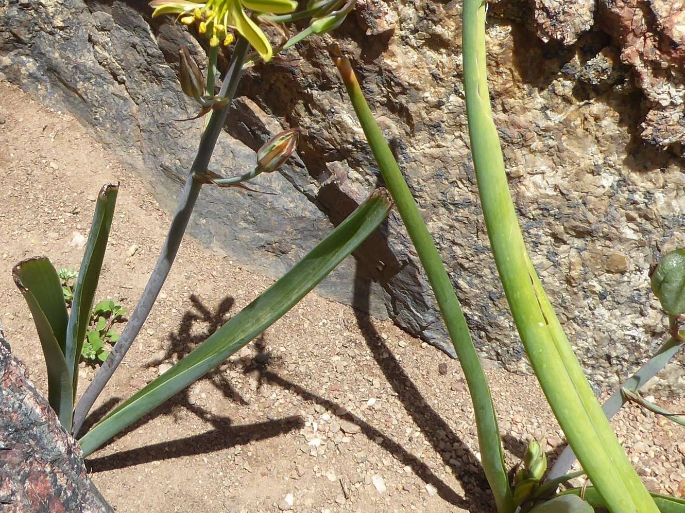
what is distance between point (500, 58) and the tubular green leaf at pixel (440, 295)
80 mm.
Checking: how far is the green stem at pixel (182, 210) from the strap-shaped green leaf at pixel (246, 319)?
39 mm.
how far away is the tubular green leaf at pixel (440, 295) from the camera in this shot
301 mm.
